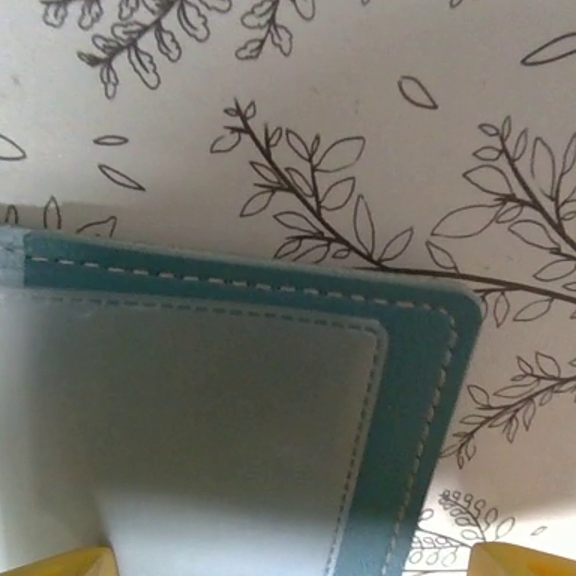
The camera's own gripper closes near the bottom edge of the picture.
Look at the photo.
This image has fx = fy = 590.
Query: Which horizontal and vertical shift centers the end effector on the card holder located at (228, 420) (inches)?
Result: left 0.4 inches, up 1.0 inches
